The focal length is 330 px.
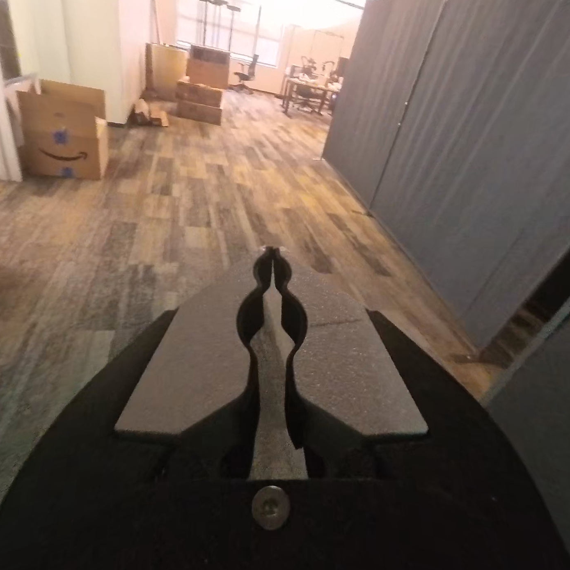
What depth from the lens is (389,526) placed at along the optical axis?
49mm

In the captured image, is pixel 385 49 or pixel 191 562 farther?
pixel 385 49

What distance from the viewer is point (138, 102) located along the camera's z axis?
449.6cm

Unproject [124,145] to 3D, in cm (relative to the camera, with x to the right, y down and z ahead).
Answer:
(-167.8, -146.0, 335.7)

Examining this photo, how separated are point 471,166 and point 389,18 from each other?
2.208m

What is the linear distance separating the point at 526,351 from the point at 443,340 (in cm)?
93.5

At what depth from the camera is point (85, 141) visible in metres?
2.371

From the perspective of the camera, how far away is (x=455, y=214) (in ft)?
6.693

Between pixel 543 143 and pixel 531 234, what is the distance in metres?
0.416

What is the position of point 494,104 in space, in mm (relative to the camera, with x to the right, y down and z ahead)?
(1147, -998, 1835)

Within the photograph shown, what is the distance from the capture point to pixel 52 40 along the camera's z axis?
3.188m

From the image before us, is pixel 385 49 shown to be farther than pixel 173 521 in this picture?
Yes

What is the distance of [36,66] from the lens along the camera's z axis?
3234 millimetres

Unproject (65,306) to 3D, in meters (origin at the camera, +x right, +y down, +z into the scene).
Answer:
(-0.963, 0.091, 1.416)

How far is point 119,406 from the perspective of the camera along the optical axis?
6.9 cm

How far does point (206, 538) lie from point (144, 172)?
326.5 centimetres

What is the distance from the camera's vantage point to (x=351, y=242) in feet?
8.606

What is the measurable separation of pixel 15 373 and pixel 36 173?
193.1 cm

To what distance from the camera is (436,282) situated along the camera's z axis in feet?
7.047

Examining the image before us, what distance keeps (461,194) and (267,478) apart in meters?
1.869
